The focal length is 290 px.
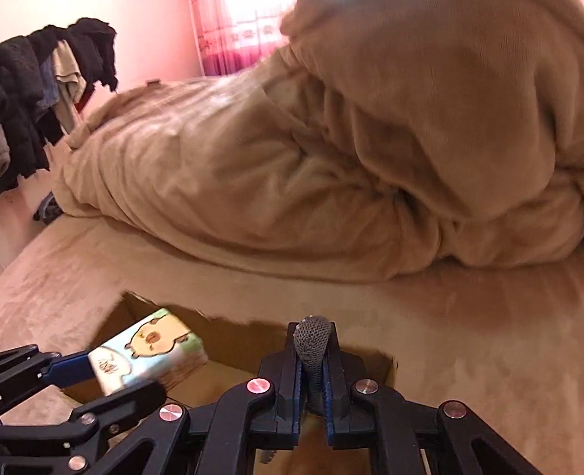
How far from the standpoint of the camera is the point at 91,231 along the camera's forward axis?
0.52m

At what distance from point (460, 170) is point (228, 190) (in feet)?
0.78

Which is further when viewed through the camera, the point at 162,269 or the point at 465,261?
the point at 162,269

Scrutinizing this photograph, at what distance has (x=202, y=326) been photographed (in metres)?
0.22

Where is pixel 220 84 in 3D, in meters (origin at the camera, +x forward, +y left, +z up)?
(0.594, 0.173, 0.362)

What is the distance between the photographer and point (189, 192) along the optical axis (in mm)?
338

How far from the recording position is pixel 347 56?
179mm

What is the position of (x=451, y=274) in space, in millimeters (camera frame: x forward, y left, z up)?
(307, -194, -43)

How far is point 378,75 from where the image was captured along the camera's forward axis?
0.17 meters

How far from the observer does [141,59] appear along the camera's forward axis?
70.89 inches

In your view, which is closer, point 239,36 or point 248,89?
point 248,89

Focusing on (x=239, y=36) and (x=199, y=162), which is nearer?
(x=199, y=162)

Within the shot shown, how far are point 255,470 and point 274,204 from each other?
25.6 centimetres

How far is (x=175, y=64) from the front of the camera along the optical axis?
2186 mm

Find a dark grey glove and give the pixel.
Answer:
(312,342)

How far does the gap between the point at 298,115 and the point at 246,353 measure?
0.820ft

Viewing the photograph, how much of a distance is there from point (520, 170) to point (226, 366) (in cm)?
31.1

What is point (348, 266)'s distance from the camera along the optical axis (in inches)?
12.81
